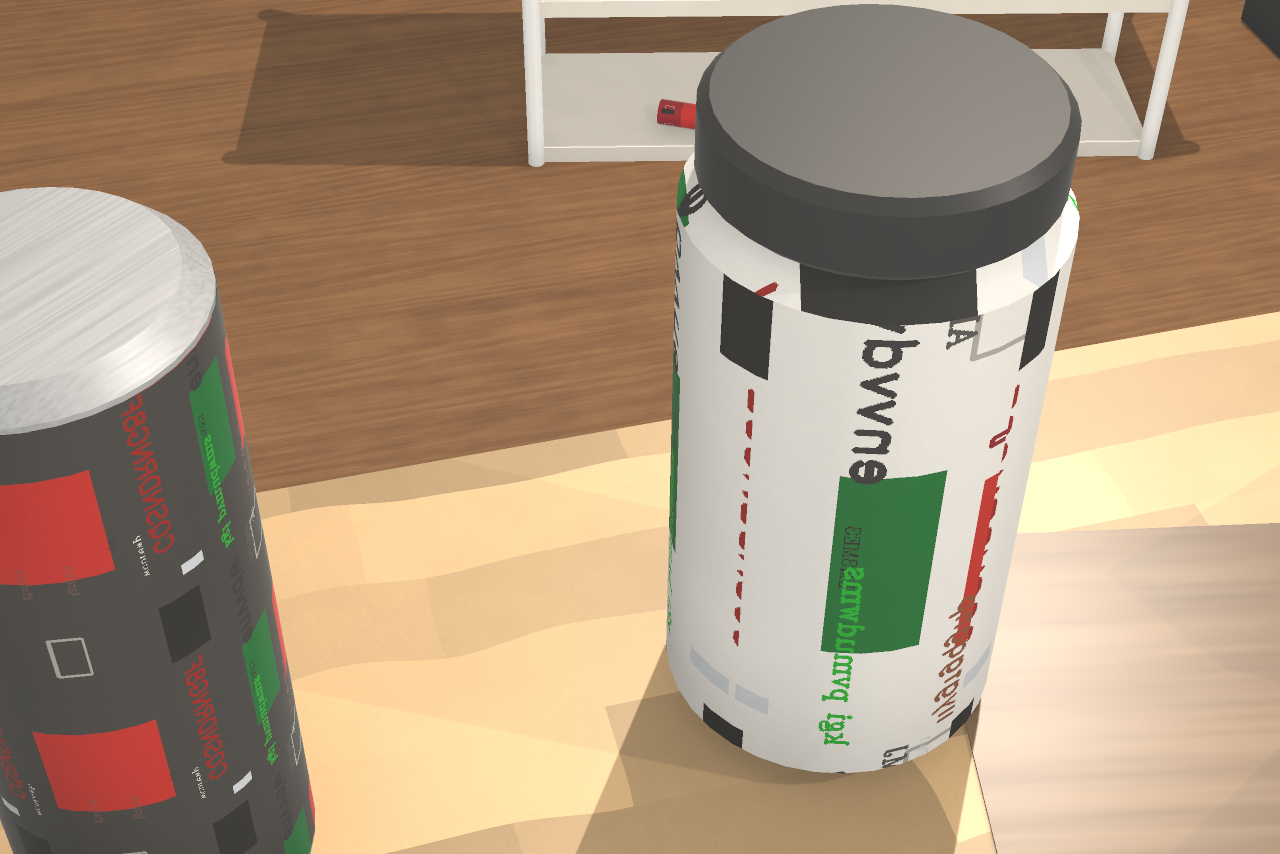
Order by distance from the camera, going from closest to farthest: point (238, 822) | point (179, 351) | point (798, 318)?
point (179, 351)
point (798, 318)
point (238, 822)

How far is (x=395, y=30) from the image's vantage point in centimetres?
207.4

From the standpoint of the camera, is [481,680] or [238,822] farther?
[481,680]

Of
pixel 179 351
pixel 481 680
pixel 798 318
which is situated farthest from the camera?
pixel 481 680

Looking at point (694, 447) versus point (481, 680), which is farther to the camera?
point (481, 680)

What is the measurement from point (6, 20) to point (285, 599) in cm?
187.9

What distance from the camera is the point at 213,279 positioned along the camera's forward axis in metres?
0.260

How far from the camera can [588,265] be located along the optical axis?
68.98 inches

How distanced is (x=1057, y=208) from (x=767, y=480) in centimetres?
6.5

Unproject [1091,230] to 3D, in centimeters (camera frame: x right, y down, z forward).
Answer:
(44.2, -19.3, 179.9)

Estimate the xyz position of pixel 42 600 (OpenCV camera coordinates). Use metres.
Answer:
(-0.084, 0.024, 0.259)

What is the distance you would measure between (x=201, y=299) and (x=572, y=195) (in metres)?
1.596

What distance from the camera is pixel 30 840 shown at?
0.304 m

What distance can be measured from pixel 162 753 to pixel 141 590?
0.036 metres

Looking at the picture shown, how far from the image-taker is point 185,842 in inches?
11.90

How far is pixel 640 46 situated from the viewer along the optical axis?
6.730ft

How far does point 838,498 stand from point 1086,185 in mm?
1630

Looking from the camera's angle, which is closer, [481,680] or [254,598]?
[254,598]

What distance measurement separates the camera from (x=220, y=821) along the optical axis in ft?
0.998

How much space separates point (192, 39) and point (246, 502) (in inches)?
74.16

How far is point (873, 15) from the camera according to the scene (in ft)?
1.000

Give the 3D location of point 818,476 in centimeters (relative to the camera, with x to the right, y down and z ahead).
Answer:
(2.9, 0.8, 29.9)

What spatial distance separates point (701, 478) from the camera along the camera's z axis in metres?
0.319
